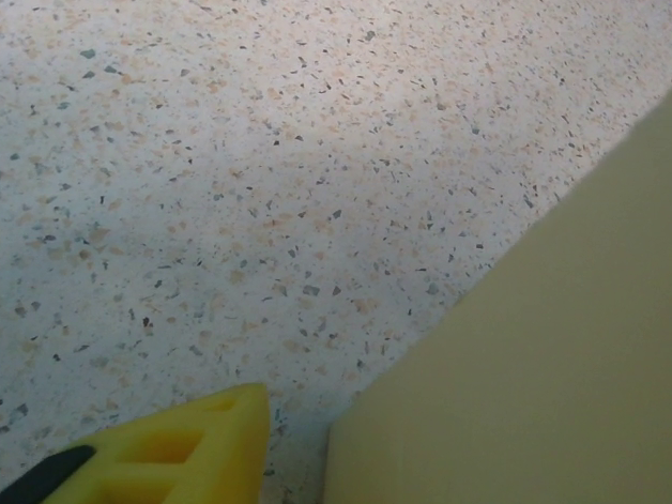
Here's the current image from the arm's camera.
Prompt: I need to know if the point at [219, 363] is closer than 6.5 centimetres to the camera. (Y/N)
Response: N

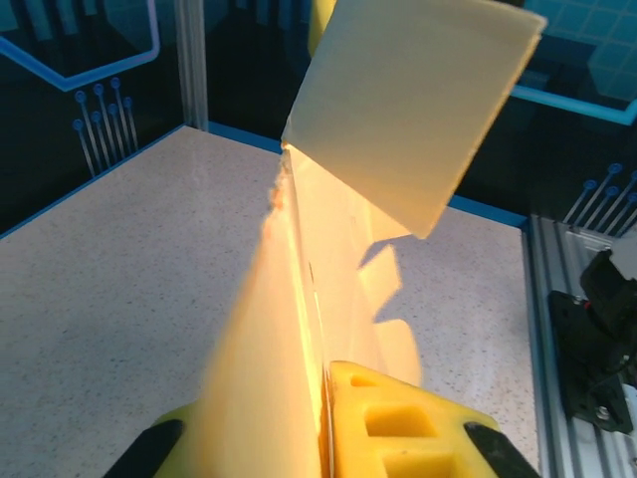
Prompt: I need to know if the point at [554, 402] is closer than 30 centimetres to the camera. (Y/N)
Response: N

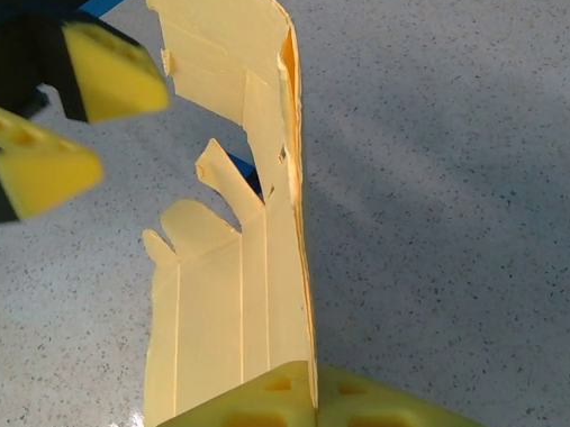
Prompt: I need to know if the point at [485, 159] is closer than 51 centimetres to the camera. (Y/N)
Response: Y

